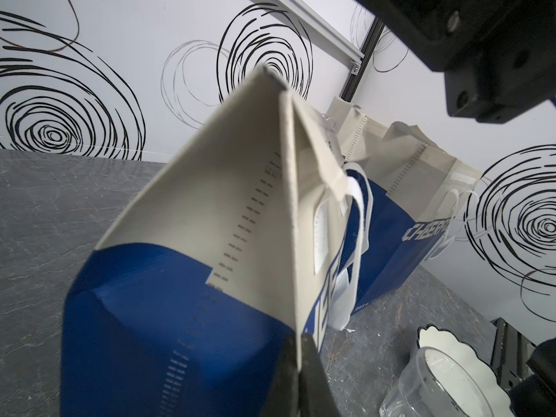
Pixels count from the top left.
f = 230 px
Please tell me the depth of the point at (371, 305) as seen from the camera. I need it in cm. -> 42.5 cm
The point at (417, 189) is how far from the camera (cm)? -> 29.8 cm
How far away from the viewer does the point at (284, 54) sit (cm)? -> 66.2 cm
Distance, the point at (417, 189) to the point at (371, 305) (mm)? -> 233 mm
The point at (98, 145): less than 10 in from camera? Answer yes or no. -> no
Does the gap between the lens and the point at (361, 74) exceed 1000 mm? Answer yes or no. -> no
